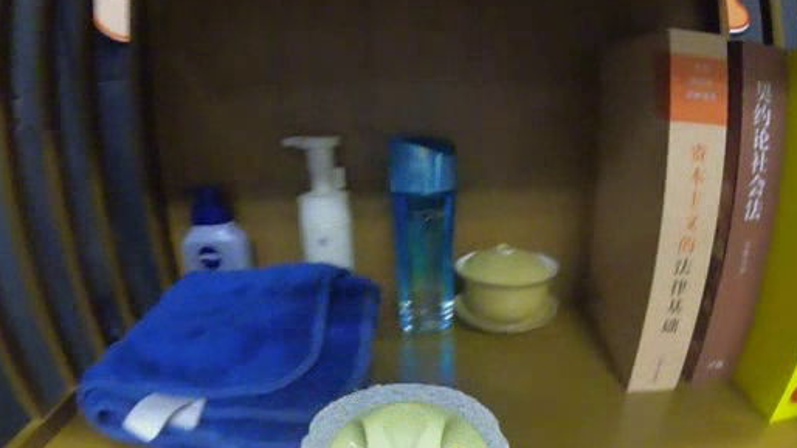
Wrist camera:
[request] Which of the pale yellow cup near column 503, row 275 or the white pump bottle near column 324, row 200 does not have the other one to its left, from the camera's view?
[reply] the white pump bottle
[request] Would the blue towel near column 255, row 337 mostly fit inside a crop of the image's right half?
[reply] no
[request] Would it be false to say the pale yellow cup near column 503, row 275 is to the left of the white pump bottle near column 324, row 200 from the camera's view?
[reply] yes
